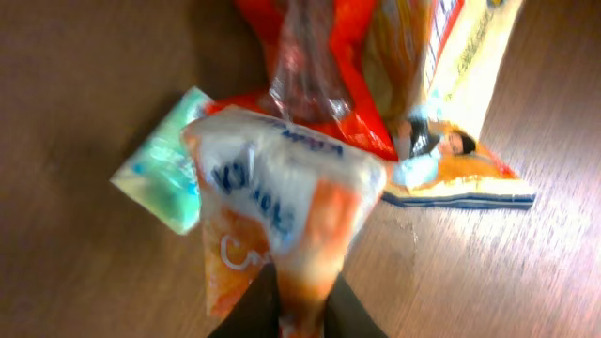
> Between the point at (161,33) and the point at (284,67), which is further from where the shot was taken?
the point at (161,33)
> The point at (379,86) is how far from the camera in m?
Somewhere near 0.20m.
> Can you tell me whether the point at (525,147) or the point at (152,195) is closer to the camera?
The point at (152,195) is closer.
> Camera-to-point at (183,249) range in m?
It's roughly 0.21m from the lens.
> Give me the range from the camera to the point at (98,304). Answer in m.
I'd say 0.20m.
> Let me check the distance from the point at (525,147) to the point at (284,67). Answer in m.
It's about 0.21m.
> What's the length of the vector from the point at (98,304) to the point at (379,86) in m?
I get 0.23m.
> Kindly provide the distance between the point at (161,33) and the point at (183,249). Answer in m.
Approximately 0.15m.
